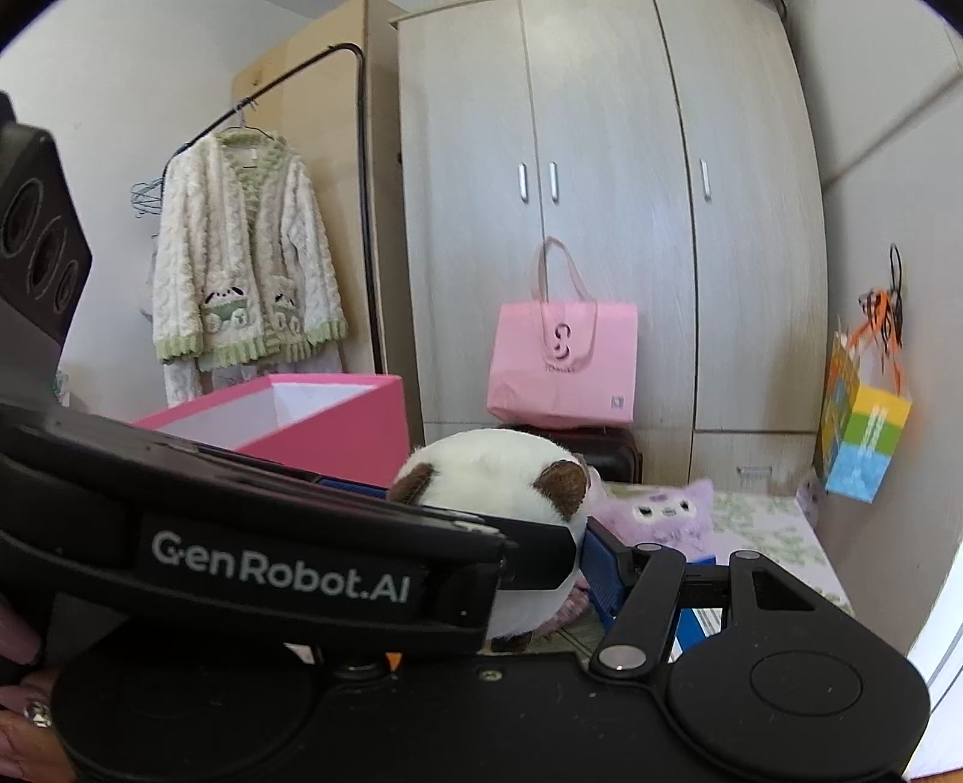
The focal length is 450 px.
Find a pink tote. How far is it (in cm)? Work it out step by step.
Pixel: (563, 360)
Edge pixels: (497, 328), (637, 340)
Apparent span = √((637 - 497)² + (340 - 328)²) = 141 px
Physical span ≈ 30.9 cm
Distance = focal length × physical span / apparent span = 450 × 30.9 / 141 = 98.6 cm
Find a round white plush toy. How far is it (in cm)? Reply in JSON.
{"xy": [510, 474], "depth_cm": 11.5}
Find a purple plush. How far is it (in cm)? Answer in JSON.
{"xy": [673, 517], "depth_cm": 29.3}
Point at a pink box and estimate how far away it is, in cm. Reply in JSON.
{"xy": [332, 425], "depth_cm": 34.2}
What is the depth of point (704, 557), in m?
0.26
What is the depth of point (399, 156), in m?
1.24
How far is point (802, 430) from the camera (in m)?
0.92
